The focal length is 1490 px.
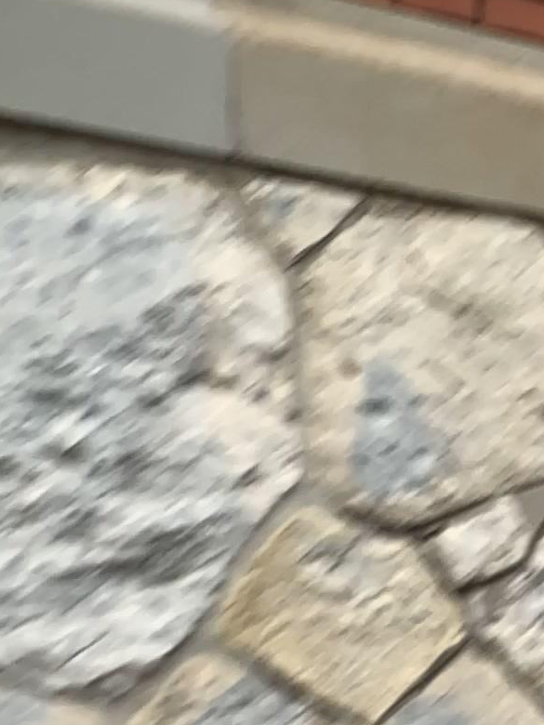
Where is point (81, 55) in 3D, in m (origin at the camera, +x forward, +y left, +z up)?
(1.77, 0.22, 0.35)

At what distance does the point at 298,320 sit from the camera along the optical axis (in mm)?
1799

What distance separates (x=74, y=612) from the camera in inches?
62.9

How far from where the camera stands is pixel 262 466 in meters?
1.73

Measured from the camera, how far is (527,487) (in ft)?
6.10

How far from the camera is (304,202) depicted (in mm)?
1845

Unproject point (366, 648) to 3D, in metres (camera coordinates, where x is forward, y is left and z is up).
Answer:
(1.72, -0.11, -0.33)

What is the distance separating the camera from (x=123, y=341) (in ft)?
5.59

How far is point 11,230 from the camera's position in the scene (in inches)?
66.7

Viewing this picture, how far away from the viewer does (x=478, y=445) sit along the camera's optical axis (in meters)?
1.85

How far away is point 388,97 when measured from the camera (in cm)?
194
